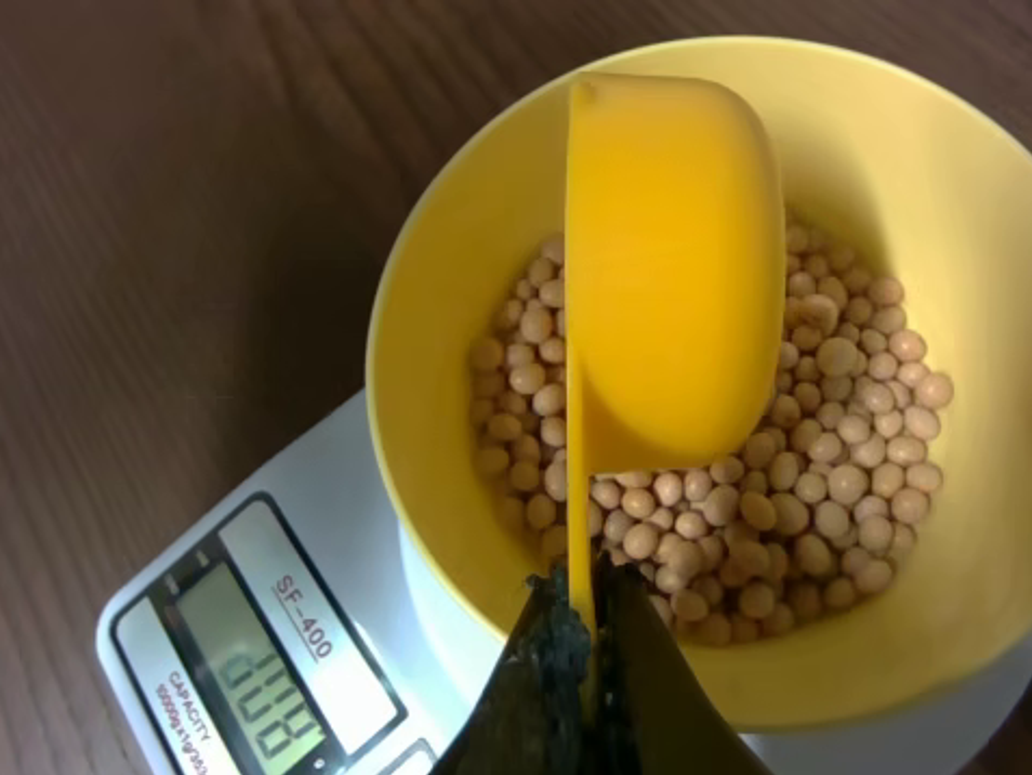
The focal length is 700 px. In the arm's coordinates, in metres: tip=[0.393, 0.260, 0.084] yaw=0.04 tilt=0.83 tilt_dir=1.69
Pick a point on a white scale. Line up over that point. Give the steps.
White scale: at (297, 657)
Where the gripper would land: (598, 661)
Offset right in the picture ≈ -0.071 m
Offset up in the picture ≈ 0.000 m
Picture right, in the arm's axes = (cos(yaw), sin(yaw)) = (cos(0.04), sin(0.04)) = (0.999, 0.040)
Picture up, in the arm's axes = (-sin(yaw), cos(yaw)) = (-0.040, 0.999)
Move = offset right × picture right + offset up × picture up = -0.071 × (0.999, 0.040) + 0.000 × (-0.040, 0.999) = (-0.071, -0.003) m
Target = tip + move = (0.393, 0.260) + (-0.071, -0.003) = (0.322, 0.257) m
Distance to move = √((-0.071)² + (-0.003)²) = 0.071 m
Lined up to begin with (within 0.02 m)? 0.071 ≥ 0.02, so no
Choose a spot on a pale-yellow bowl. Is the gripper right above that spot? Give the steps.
Pale-yellow bowl: at (916, 180)
Where the gripper would land: (598, 661)
Offset right in the picture ≈ 0.064 m
Offset up in the picture ≈ 0.081 m
Picture right, in the arm's axes = (cos(yaw), sin(yaw)) = (cos(0.04), sin(0.04)) = (0.999, 0.040)
Picture up, in the arm's axes = (-sin(yaw), cos(yaw)) = (-0.040, 0.999)
Move = offset right × picture right + offset up × picture up = 0.064 × (0.999, 0.040) + 0.081 × (-0.040, 0.999) = (0.061, 0.083) m
Target = tip + move = (0.393, 0.260) + (0.061, 0.083) = (0.454, 0.343) m
Distance to move = √(0.061² + 0.083²) = 0.103 m
Lined up (within 0.02 m)? 0.103 ≥ 0.02, so no
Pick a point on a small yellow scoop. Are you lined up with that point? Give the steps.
Small yellow scoop: at (671, 198)
Where the gripper would land: (598, 661)
Offset right in the picture ≈ 0.015 m
Offset up in the picture ≈ 0.051 m
Picture right, in the arm's axes = (cos(yaw), sin(yaw)) = (cos(0.04), sin(0.04)) = (0.999, 0.040)
Picture up, in the arm's axes = (-sin(yaw), cos(yaw)) = (-0.040, 0.999)
Move = offset right × picture right + offset up × picture up = 0.015 × (0.999, 0.040) + 0.051 × (-0.040, 0.999) = (0.013, 0.052) m
Target = tip + move = (0.393, 0.260) + (0.013, 0.052) = (0.406, 0.312) m
Distance to move = √(0.013² + 0.052²) = 0.054 m
Lined up (within 0.02 m)? 0.054 ≥ 0.02, so no
